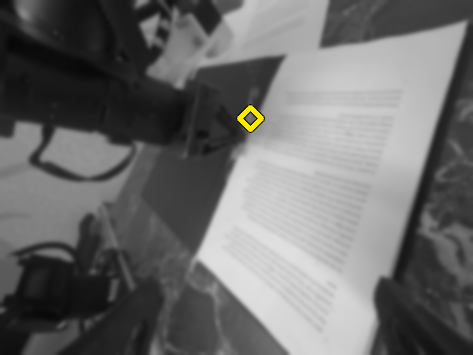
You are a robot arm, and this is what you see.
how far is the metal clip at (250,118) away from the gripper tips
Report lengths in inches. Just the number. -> 10.1
